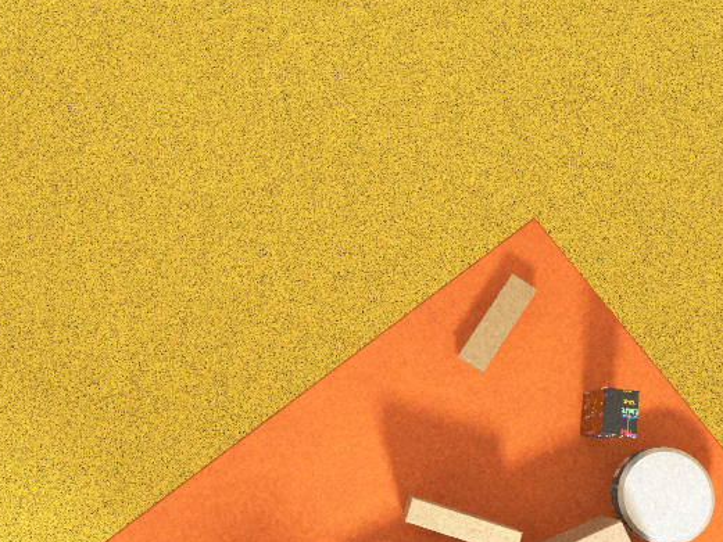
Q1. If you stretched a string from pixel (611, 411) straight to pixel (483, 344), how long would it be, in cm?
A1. 13.8 centimetres

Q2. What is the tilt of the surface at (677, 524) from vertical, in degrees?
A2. 90°

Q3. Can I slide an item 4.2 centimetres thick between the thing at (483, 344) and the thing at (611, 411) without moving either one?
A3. yep

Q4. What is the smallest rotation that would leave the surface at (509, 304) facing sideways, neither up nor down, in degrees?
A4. 90°

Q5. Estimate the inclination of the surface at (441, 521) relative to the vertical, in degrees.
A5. 90°

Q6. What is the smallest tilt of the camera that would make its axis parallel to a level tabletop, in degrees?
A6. 79°

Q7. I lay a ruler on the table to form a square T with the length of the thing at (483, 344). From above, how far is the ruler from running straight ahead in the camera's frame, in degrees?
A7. 56°

